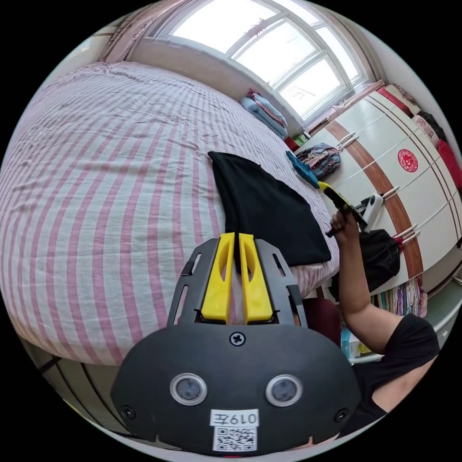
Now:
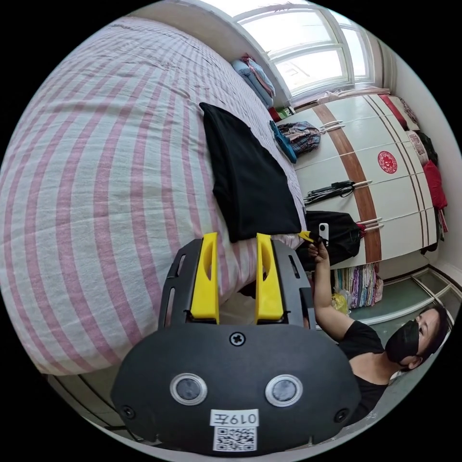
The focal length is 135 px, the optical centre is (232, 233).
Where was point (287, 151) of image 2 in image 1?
[308, 178]
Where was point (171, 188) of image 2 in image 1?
[180, 232]
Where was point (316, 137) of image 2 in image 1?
[335, 157]
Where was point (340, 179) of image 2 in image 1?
[368, 194]
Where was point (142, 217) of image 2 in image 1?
[155, 255]
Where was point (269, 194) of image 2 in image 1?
[286, 226]
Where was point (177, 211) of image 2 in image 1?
[185, 250]
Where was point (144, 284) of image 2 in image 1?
[153, 305]
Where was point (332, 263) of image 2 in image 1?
[374, 287]
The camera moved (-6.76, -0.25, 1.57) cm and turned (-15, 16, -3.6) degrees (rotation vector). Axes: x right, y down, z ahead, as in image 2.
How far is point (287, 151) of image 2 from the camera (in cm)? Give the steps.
Same point in image 1: (308, 178)
Lens distortion: too large to triangulate
Estimated depth ≈ 110.7 cm
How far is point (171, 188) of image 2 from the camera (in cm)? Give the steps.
Same point in image 1: (180, 232)
Lens distortion: too large to triangulate
Estimated depth ≈ 18.7 cm
